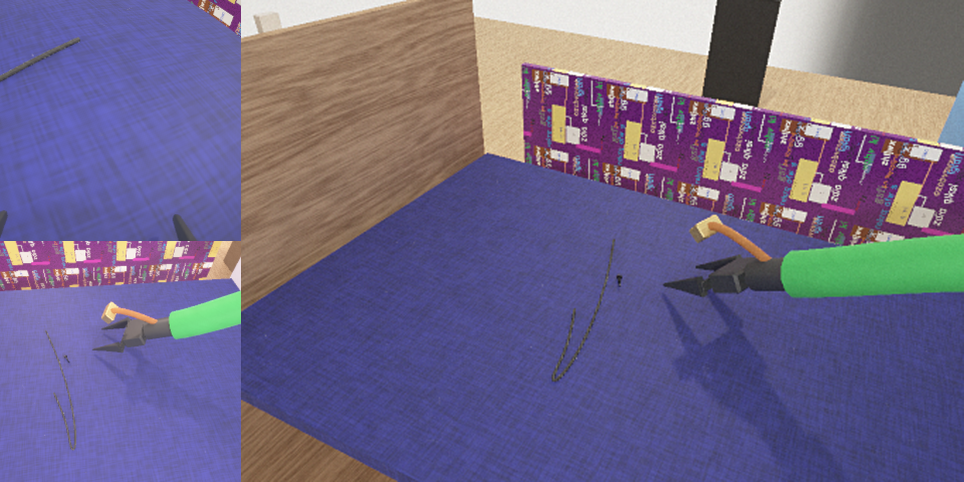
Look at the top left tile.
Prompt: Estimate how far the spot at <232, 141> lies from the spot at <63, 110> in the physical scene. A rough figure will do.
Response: 12 centimetres

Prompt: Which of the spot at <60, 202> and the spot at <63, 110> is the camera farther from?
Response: the spot at <63, 110>

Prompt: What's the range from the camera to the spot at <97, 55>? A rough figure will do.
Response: 20 centimetres

